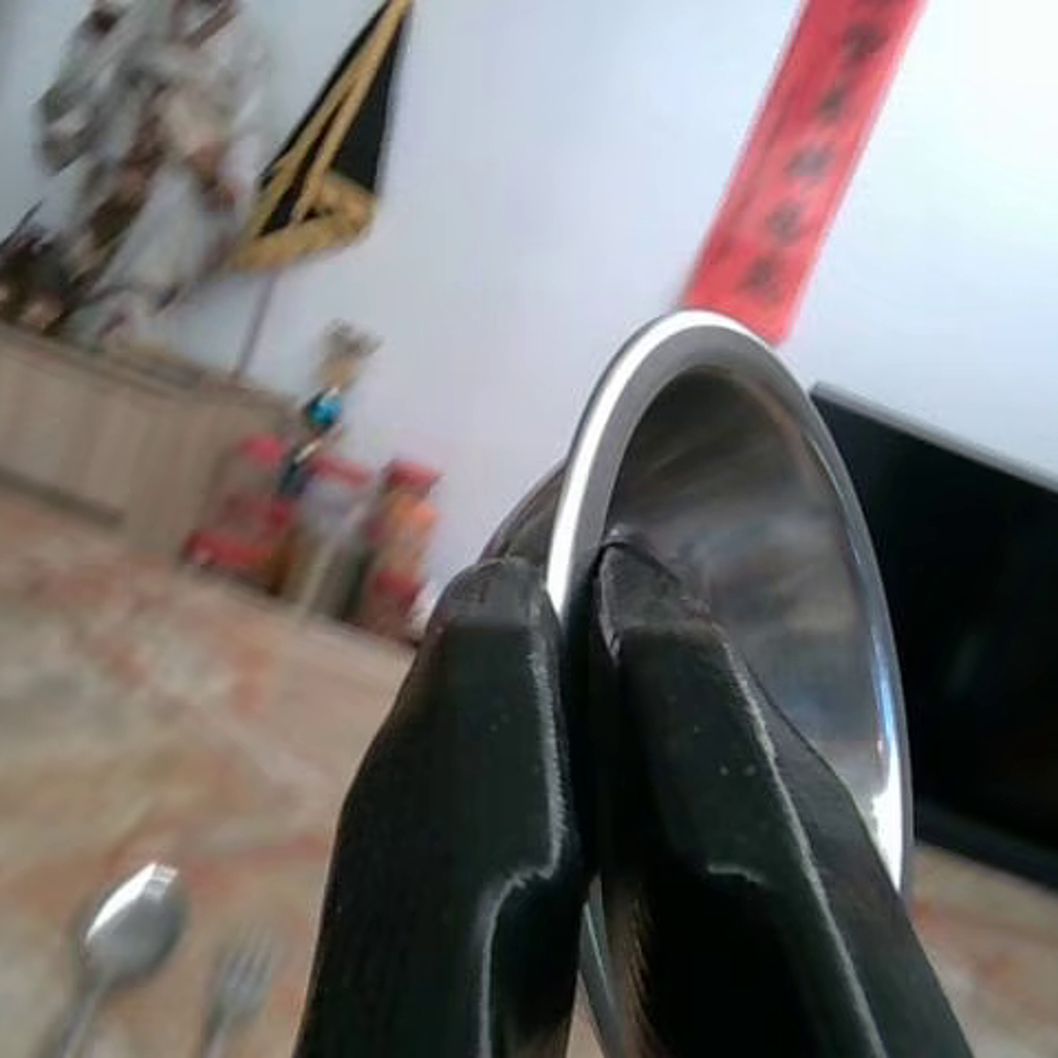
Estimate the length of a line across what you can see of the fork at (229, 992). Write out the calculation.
Physical size ~ 2.2 cm
Opposite edges: (210, 987), (260, 1002)
Size in pixels = sqrt((260 - 210)**2 + (1002 - 987)**2) = 52 px
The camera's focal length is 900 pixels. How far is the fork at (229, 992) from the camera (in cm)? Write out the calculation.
Distance from the camera = focal length * physical size / size in pixels = 900 * 2.2 / 52 = 38.1 cm
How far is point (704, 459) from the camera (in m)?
0.174
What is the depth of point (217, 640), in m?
0.801
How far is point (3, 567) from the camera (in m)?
0.791
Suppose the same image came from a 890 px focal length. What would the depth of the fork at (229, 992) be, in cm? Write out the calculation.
Distance from the camera = focal length * physical size / size in pixels = 890 * 2.2 / 52 = 37.7 cm
